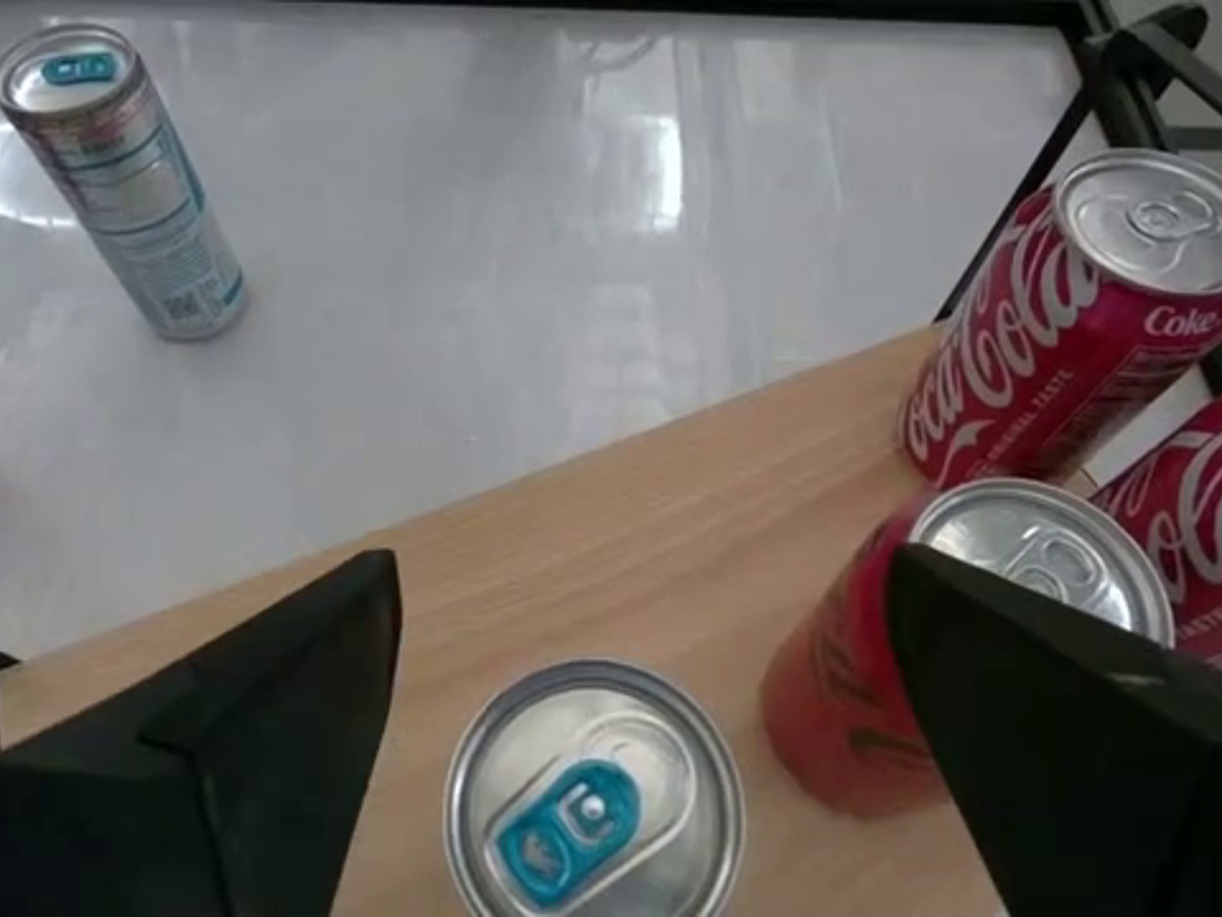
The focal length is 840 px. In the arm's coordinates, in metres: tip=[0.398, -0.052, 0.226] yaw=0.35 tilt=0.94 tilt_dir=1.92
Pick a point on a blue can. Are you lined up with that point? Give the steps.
Blue can: pixel (589, 811)
Spot straight below the gripper: (619, 707)
Offset right in the picture ≈ -0.005 m
Offset up in the picture ≈ -0.017 m
Picture right, in the arm's axes = (cos(yaw), sin(yaw)) = (cos(0.35), sin(0.35)) = (0.939, 0.343)
Picture up, in the arm's axes = (-sin(yaw), cos(yaw)) = (-0.343, 0.939)
Move = offset right × picture right + offset up × picture up = -0.005 × (0.939, 0.343) + (-0.017) × (-0.343, 0.939) = (0.001, -0.018) m
New position = tip + move = (0.398, -0.052) + (0.001, -0.018) = (0.399, -0.070) m
Distance to move = √(0.001² + (-0.018)²) = 0.018 m
Lined up (within 0.02 m)? 0.018 < 0.02, so yes
